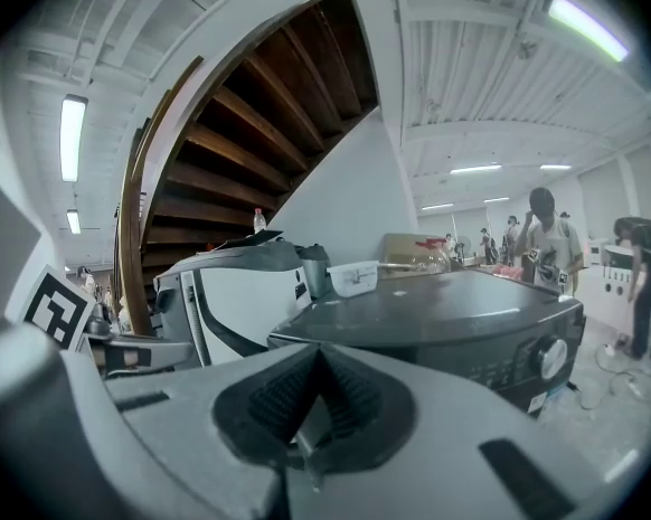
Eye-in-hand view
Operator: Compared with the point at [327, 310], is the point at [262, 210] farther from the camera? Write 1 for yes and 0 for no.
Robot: 1
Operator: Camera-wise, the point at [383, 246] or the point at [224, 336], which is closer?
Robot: the point at [224, 336]
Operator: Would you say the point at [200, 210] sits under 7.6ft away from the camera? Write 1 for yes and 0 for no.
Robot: 1
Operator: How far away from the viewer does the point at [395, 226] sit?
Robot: about 5.2ft
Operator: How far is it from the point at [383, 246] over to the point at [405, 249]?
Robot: about 0.9ft
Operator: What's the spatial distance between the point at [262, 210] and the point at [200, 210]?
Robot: about 2.2ft
